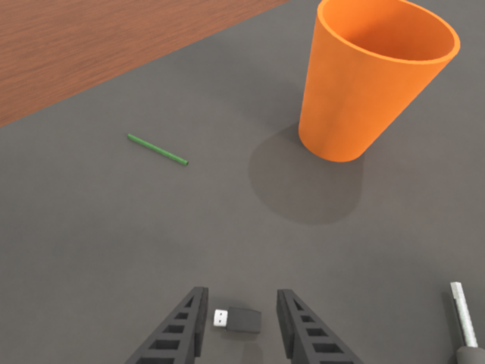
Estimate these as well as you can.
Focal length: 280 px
What is the lateral distance, with direction, from the gripper tips to the driver bit seen at (158, 149) (centimeters)?
Answer:
6.5 left
How much reach is still needed along the approach axis to get level with the plug (centimeters)? Digits only.
Answer:
1.3
how far in front of the tool tip is the cup, along the approach
Give it in centimeters. Digits only.
Answer:
4.6
